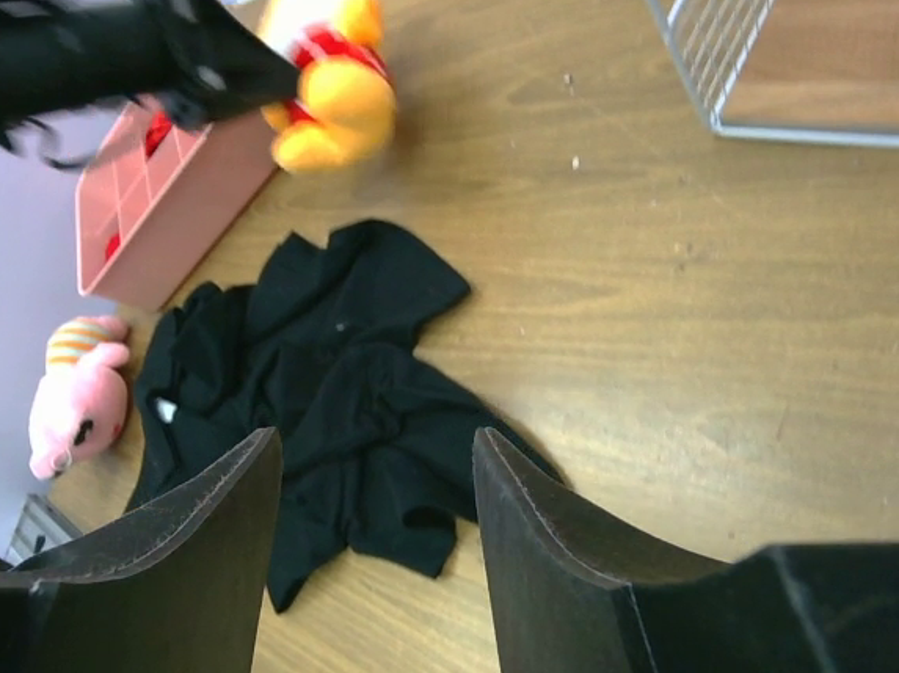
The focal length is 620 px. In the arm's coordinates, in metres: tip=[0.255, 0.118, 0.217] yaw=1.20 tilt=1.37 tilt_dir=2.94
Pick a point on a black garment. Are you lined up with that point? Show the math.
Black garment: at (300, 352)
Spot straight below the gripper: (665, 538)
Offset right in the picture ≈ -0.225 m
Offset up in the picture ≈ 0.155 m
Picture right, in the arm's axes = (cos(yaw), sin(yaw)) = (cos(1.20), sin(1.20)) = (0.362, 0.932)
Picture up, in the arm's axes = (-sin(yaw), cos(yaw)) = (-0.932, 0.362)
Move = offset right × picture right + offset up × picture up = -0.225 × (0.362, 0.932) + 0.155 × (-0.932, 0.362) = (-0.226, -0.154) m
Target = tip + move = (0.255, 0.118) + (-0.226, -0.154) = (0.029, -0.036) m
Distance to move = √((-0.226)² + (-0.154)²) = 0.273 m
Lined up (within 0.02 m)? 0.273 ≥ 0.02, so no
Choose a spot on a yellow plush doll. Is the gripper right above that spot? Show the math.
Yellow plush doll: at (322, 25)
Spot straight below the gripper: (665, 538)
Offset right in the picture ≈ -0.128 m
Offset up in the picture ≈ 0.346 m
Picture right, in the arm's axes = (cos(yaw), sin(yaw)) = (cos(1.20), sin(1.20)) = (0.362, 0.932)
Picture up, in the arm's axes = (-sin(yaw), cos(yaw)) = (-0.932, 0.362)
Move = offset right × picture right + offset up × picture up = -0.128 × (0.362, 0.932) + 0.346 × (-0.932, 0.362) = (-0.369, 0.006) m
Target = tip + move = (0.255, 0.118) + (-0.369, 0.006) = (-0.114, 0.124) m
Distance to move = √((-0.369)² + 0.006²) = 0.369 m
Lined up (within 0.02 m)? 0.369 ≥ 0.02, so no
